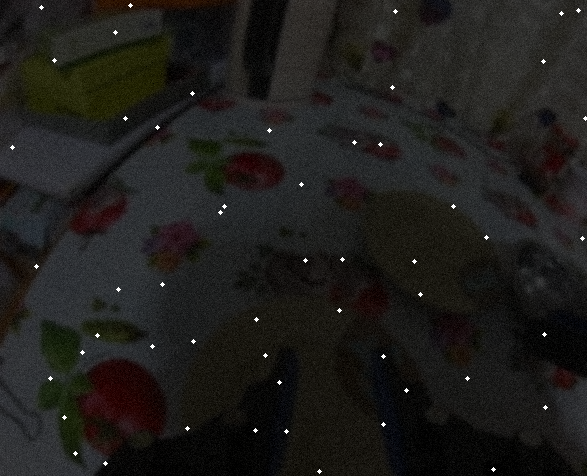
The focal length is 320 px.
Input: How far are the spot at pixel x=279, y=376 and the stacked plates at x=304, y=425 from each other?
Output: Somewhere around 94 millimetres.
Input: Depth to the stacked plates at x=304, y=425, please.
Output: I'd say 163 millimetres.
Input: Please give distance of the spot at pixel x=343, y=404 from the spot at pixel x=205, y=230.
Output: Looks like 173 millimetres.
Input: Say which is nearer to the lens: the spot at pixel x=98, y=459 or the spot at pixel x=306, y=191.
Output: The spot at pixel x=98, y=459, it seems.
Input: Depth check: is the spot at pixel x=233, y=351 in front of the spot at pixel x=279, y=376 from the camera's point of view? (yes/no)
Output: No
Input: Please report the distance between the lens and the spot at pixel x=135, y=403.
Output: The depth is 159 millimetres.
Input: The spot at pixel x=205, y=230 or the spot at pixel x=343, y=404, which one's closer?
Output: The spot at pixel x=343, y=404 sits closer.
